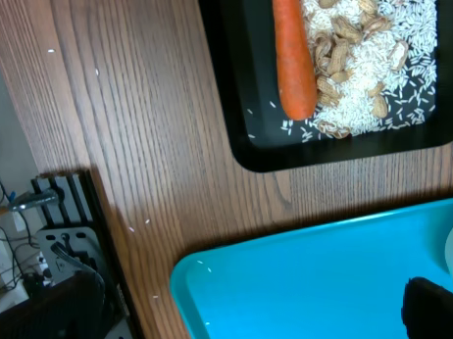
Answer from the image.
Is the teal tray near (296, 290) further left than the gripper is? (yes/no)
no
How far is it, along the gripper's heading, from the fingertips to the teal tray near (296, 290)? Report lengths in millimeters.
190mm
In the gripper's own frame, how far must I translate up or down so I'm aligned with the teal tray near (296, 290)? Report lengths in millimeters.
down 196mm
